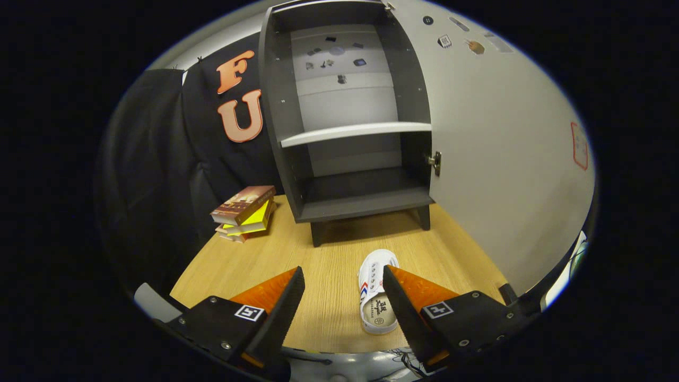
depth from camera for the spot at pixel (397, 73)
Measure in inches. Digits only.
15
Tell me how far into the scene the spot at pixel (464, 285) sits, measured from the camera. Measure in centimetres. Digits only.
26
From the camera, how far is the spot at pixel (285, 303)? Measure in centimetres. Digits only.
9
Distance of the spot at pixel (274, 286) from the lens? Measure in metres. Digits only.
0.11
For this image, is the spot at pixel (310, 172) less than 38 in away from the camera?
yes
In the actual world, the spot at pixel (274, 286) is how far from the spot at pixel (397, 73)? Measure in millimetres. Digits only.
637
